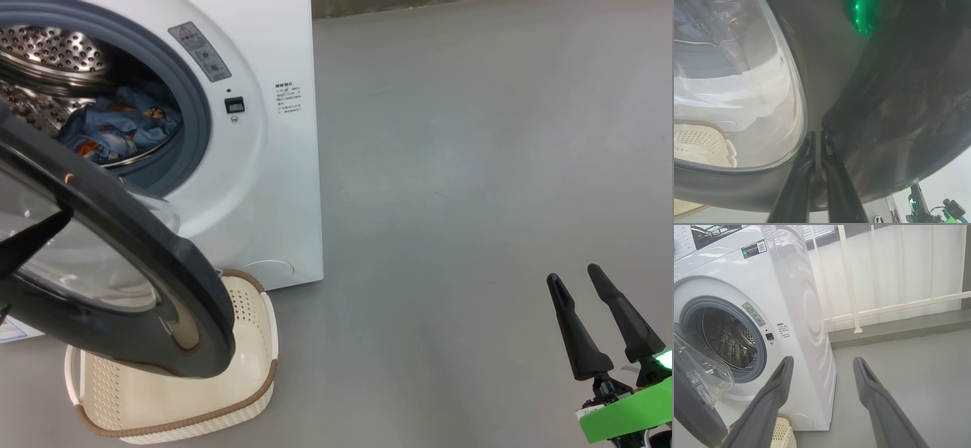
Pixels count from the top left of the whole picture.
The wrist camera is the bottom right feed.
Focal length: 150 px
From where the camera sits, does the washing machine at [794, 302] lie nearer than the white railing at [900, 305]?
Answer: yes
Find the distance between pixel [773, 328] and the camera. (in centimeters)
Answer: approx. 49.9 centimeters
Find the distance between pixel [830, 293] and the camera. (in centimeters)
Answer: approx. 157.2 centimeters
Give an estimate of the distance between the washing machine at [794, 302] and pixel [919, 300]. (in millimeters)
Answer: approx. 1303 millimeters
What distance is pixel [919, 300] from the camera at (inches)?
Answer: approx. 54.3 inches
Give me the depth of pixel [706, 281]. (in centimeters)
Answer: approx. 47.1 centimeters
